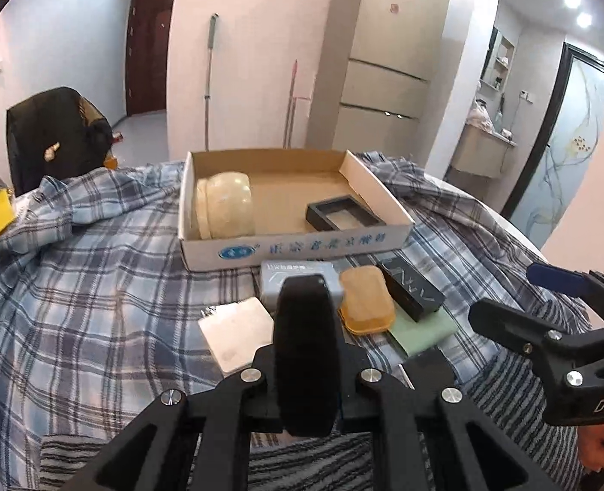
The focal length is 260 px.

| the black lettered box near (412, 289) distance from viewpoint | 21.5 cm |
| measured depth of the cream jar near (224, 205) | 21.0 cm |
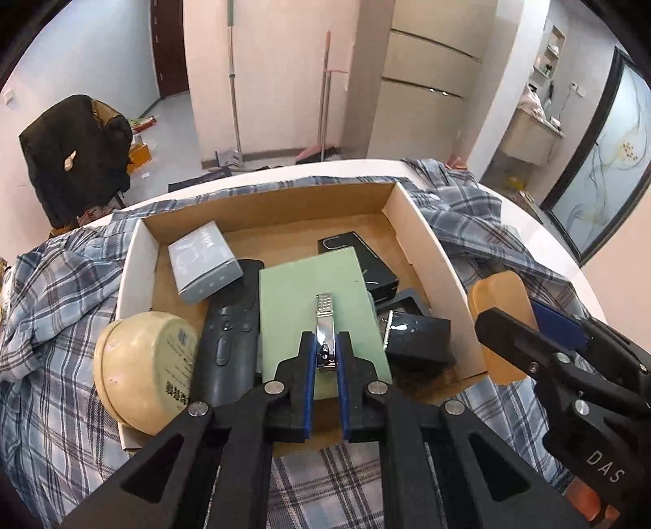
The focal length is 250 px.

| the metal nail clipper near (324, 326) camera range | 13.4 cm |
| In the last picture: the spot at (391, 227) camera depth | 23.9 cm |
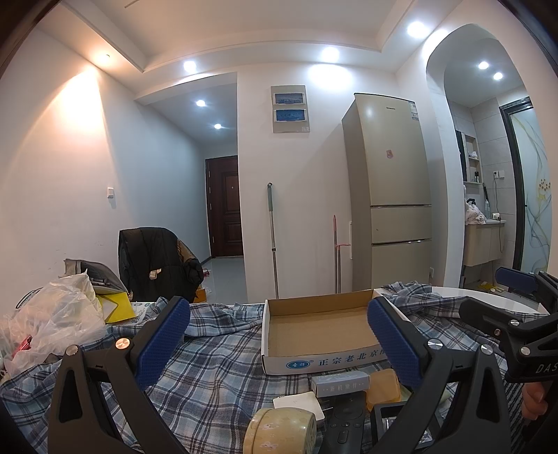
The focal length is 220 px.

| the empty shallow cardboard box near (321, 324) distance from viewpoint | 38.6 cm |
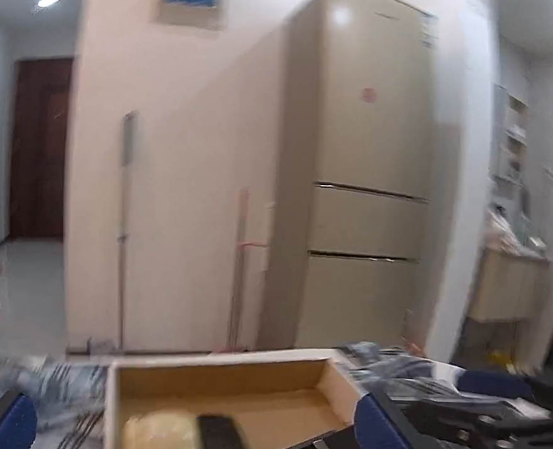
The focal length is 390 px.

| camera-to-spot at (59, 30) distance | 348.3 cm |
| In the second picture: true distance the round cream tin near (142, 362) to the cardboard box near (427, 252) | 20.6 cm |
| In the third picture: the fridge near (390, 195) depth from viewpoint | 127.4 cm |
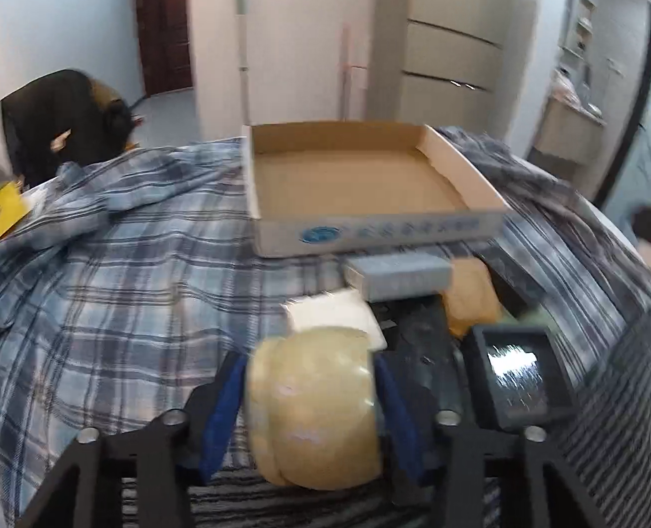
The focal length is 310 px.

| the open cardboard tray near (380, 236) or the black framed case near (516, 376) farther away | the open cardboard tray |
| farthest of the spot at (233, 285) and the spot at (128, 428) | the spot at (233, 285) |
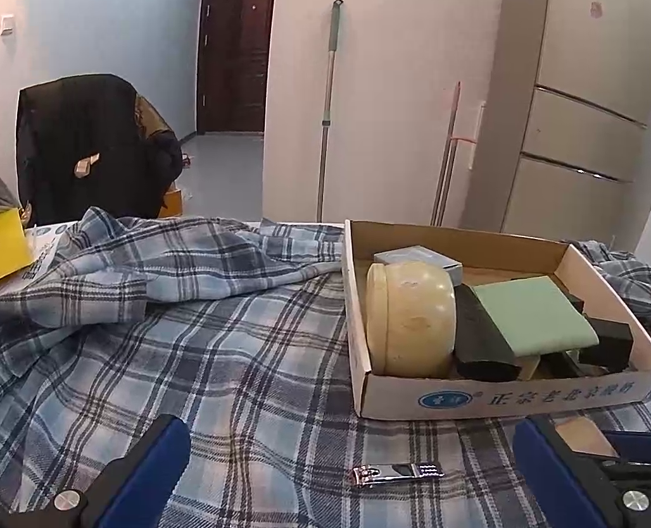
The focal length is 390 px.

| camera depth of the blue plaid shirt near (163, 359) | 24.1 cm |
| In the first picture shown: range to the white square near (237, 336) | 16.5 cm |
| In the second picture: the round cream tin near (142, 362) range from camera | 8.6 cm |
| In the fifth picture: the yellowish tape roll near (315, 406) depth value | 8.9 cm |
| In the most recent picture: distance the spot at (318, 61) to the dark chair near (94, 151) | 94.5 cm |
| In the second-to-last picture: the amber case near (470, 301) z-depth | 20.0 cm |
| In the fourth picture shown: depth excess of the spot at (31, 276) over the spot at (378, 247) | 119.7 cm |
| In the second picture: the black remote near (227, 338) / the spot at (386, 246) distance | 15.8 cm |
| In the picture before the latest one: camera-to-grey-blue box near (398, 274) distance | 19.7 cm |
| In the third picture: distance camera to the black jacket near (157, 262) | 133.3 cm |
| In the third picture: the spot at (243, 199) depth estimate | 179.5 cm |
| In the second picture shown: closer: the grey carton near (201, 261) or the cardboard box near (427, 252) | the grey carton |
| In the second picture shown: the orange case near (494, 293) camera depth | 10.4 cm |
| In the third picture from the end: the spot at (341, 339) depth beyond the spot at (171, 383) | 115.3 cm |
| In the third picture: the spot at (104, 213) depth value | 147.4 cm |
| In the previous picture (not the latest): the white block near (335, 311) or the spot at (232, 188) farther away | the spot at (232, 188) |
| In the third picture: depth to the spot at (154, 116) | 221.1 cm |
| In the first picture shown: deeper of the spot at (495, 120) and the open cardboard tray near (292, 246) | the spot at (495, 120) |
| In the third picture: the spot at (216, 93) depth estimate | 213.4 cm |
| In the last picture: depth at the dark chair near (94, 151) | 115.3 cm |
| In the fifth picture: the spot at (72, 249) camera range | 23.5 cm |
